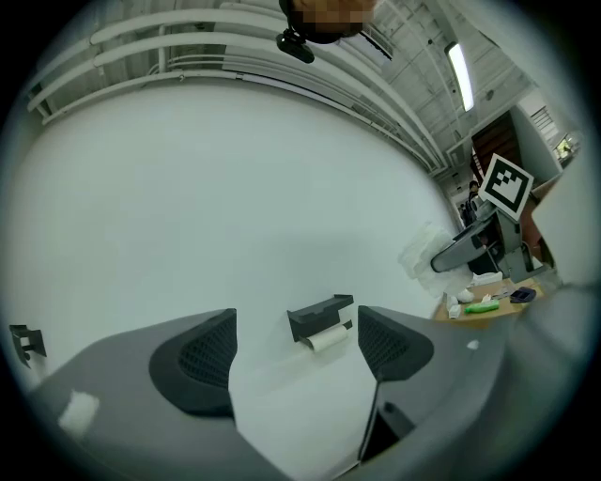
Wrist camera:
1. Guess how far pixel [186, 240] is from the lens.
Approx. 295 mm
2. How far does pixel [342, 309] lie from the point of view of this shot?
Approx. 420 mm
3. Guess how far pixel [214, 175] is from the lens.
Approx. 380 mm
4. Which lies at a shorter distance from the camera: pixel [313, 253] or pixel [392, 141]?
Pixel [313, 253]
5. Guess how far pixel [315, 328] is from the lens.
Approx. 338 mm
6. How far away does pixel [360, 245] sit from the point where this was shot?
Approx. 551 mm
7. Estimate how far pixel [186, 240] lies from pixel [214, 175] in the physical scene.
Approx. 219 mm
